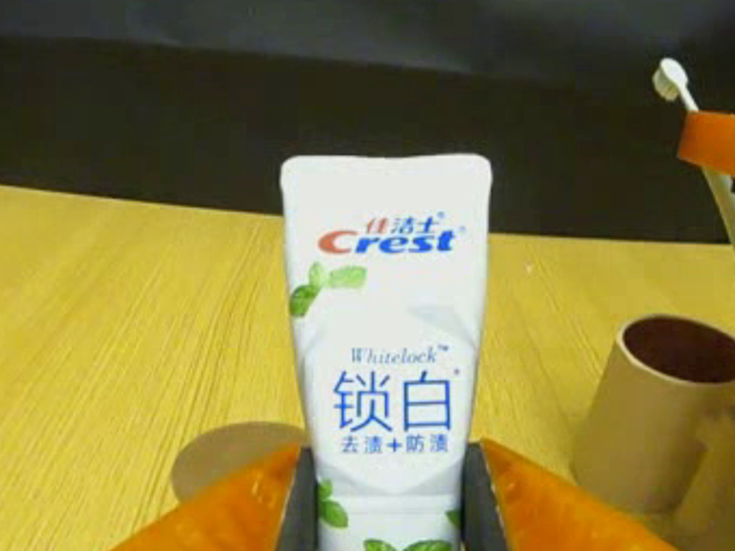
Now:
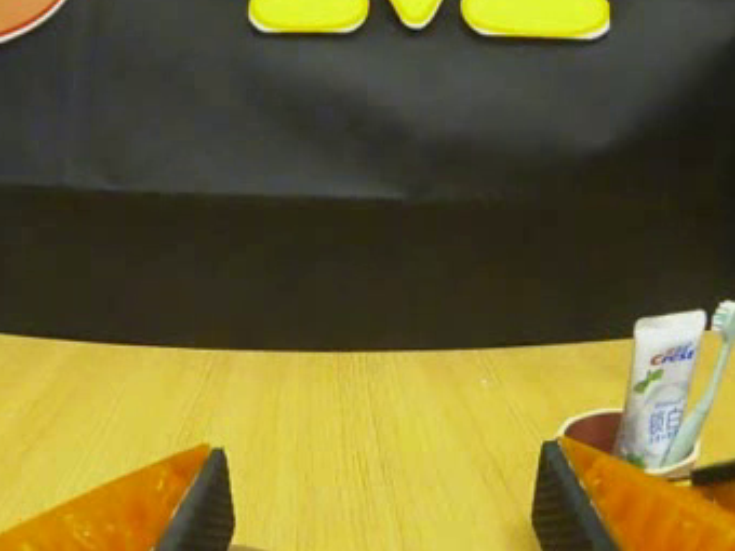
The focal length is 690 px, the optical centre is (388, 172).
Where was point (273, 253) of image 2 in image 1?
[332, 123]
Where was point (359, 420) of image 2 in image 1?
hidden
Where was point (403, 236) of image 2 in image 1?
[463, 115]
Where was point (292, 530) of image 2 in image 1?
hidden
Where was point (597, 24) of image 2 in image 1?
out of view
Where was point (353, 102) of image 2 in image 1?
out of view
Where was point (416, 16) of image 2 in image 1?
out of view
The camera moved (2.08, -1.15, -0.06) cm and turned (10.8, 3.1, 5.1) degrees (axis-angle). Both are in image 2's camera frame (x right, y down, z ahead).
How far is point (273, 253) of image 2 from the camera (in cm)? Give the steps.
Match in image 1: (332, 123)
Lens distortion: too large to triangulate
Depth ≈ 62.9 cm
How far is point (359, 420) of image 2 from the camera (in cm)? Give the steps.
Match in image 1: hidden, so can't triangulate
Depth ≈ 51.0 cm
